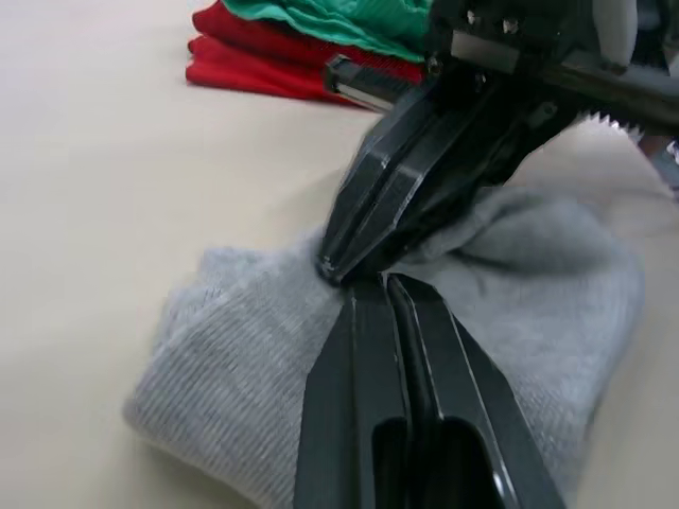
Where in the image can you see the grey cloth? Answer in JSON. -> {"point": [212, 361]}
